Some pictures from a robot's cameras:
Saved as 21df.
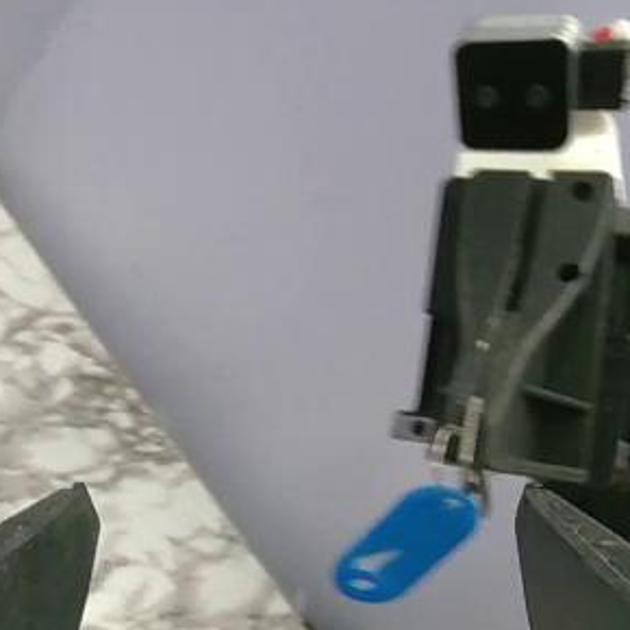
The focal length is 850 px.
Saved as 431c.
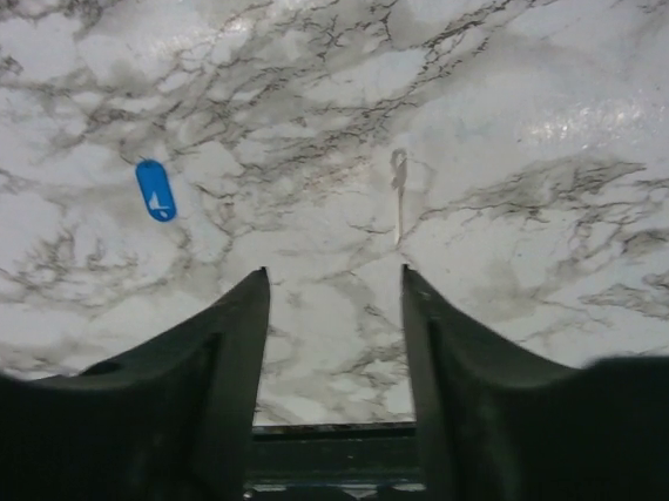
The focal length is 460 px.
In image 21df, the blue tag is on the right.
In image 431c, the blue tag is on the left.
